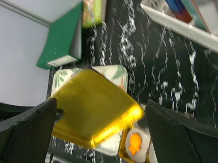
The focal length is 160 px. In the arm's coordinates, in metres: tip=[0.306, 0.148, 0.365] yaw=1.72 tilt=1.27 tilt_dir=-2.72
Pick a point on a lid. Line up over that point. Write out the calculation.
Lid: at (91, 109)
Going straight down, the gripper lands at: (190, 118)
Error right in the image ~ -0.118 m
Error up in the image ~ 0.015 m
Image right, in the arm's axes = (cos(yaw), sin(yaw)) = (cos(1.72), sin(1.72)) = (-0.149, 0.989)
Image up, in the arm's axes = (-sin(yaw), cos(yaw)) = (-0.989, -0.149)
Move = error right * image right + error up * image up = -0.118 * (-0.149, 0.989) + 0.015 * (-0.989, -0.149) = (0.003, -0.119) m
New position = tip + move = (0.306, 0.148) + (0.003, -0.119) = (0.309, 0.029) m
Distance to move = sqrt(0.003**2 + (-0.119)**2) = 0.119 m
Lined up to begin with (within 0.02 m)? 0.119 >= 0.02, so no
